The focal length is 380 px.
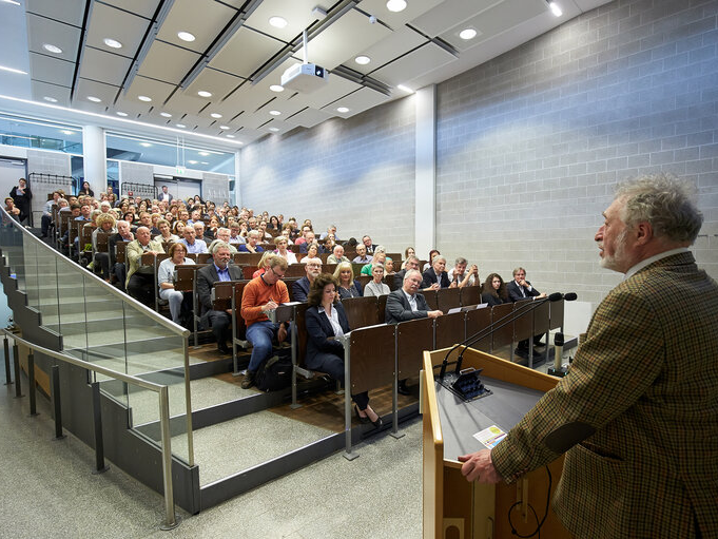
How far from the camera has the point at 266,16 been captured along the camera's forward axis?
5.17 metres

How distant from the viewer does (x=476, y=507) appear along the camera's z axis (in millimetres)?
1268

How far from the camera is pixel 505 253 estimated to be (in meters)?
6.67

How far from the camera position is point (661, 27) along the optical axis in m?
4.92

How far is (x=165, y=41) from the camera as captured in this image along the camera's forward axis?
5.99 meters

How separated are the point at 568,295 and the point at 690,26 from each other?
5.12 m

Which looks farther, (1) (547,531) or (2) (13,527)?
(2) (13,527)

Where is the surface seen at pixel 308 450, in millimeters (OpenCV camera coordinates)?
(-328, 1190, 2542)

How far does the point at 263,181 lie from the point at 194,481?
11794 millimetres

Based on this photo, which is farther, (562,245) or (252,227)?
(252,227)

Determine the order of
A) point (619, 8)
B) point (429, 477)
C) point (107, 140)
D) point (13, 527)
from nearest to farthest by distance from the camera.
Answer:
point (429, 477) < point (13, 527) < point (619, 8) < point (107, 140)

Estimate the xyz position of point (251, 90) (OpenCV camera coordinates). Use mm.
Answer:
(-2120, -3554, 7730)

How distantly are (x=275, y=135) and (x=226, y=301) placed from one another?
9.57m

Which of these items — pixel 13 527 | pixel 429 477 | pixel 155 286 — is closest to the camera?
pixel 429 477

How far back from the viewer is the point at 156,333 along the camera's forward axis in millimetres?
2212

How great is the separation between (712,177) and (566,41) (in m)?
2.93

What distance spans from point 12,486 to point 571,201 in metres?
6.86

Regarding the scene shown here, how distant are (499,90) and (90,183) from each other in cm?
1107

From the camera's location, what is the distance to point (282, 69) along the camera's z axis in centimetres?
664

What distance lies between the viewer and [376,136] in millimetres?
9005

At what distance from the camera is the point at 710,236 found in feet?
15.0

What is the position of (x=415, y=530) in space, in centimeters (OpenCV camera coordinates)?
(28, 129, 190)

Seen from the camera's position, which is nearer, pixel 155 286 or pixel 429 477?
pixel 429 477
